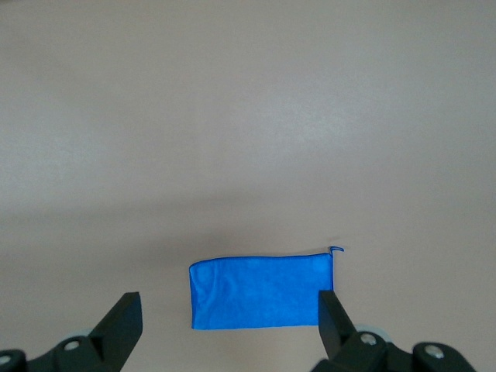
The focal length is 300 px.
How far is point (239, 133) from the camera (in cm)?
57.9
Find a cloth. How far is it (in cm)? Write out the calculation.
Location: (238, 292)
Opposite edges: (190, 293), (333, 285)
Apparent span = sqrt((333 - 190)^2 + (293 - 285)^2) = 143 px
Actual span: about 29.2 cm
Distance from the camera = focal length * actual span / apparent span = 300 * 29.2 / 143 = 61.3 cm
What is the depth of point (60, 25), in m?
0.568
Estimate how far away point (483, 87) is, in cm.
54.9
